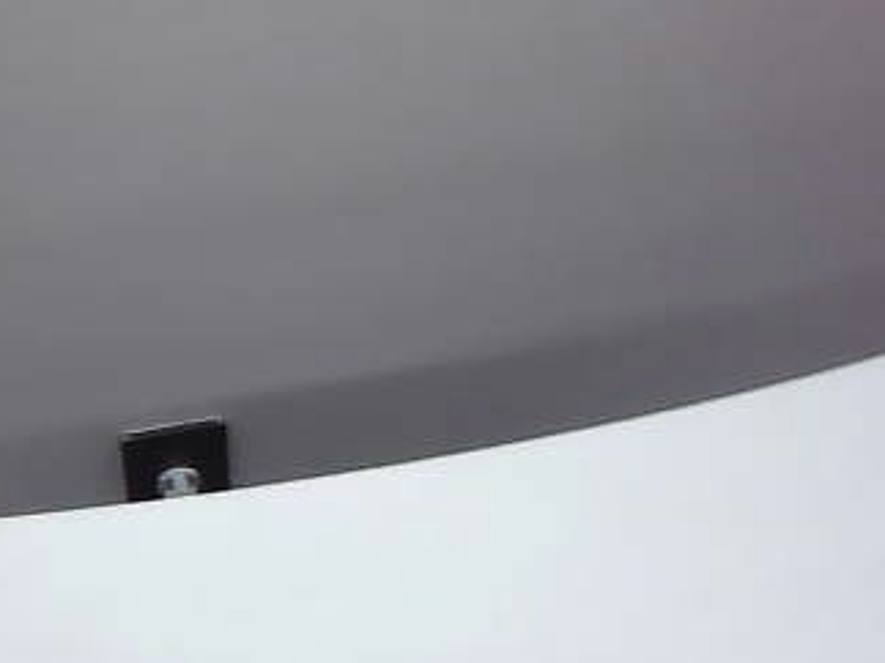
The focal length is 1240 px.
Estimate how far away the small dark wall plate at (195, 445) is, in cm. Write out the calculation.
Physical size ≈ 8.3 cm
Edges: (125, 466), (225, 453)
Apparent size = √((225 − 125)² + (466 − 453)²) = 101 px
Distance from the camera = focal length × physical size ÷ apparent size = 1240 × 8.3 ÷ 101 = 101.9 cm
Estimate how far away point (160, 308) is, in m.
0.926
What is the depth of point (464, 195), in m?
0.926
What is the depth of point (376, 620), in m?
0.508
